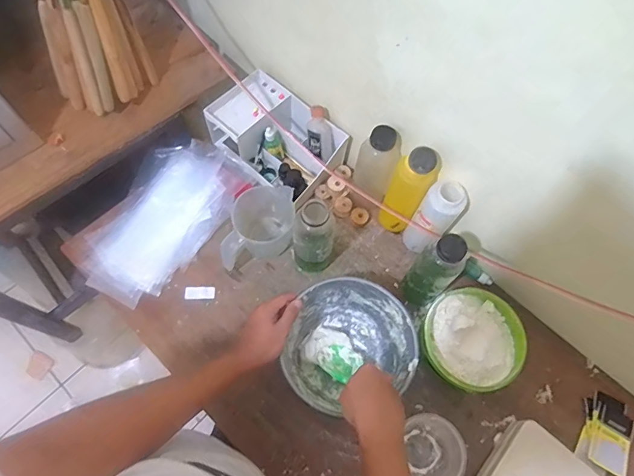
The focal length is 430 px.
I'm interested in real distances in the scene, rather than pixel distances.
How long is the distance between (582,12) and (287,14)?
17.44 inches

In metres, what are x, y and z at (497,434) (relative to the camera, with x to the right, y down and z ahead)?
(0.281, 0.305, 0.661)

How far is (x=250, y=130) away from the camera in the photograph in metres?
0.769

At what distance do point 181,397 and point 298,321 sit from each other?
236 millimetres

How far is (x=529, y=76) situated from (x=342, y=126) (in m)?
0.340

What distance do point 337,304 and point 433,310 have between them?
156 mm

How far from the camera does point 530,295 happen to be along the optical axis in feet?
2.613

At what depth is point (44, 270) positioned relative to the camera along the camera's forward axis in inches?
46.60

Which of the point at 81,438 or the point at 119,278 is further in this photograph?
the point at 119,278

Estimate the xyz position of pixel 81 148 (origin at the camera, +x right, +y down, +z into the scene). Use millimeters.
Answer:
(-415, -158, 750)

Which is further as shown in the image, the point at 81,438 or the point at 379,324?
the point at 379,324

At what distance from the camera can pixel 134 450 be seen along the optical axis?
1.376ft

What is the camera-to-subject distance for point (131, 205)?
2.584 ft

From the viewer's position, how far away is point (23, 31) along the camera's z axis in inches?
33.94

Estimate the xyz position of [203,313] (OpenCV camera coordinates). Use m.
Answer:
(-0.191, 0.128, 0.717)

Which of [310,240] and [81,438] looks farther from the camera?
[310,240]

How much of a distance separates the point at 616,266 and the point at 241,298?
1.866ft

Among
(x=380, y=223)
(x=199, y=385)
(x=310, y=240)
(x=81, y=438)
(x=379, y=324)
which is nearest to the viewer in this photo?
(x=81, y=438)

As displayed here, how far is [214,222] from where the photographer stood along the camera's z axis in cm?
76.5

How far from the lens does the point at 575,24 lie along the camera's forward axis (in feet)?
1.536

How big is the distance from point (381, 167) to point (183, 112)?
0.397 m

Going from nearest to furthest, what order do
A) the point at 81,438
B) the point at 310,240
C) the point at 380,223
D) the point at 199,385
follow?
the point at 81,438 → the point at 199,385 → the point at 310,240 → the point at 380,223

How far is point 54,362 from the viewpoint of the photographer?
51.85 inches
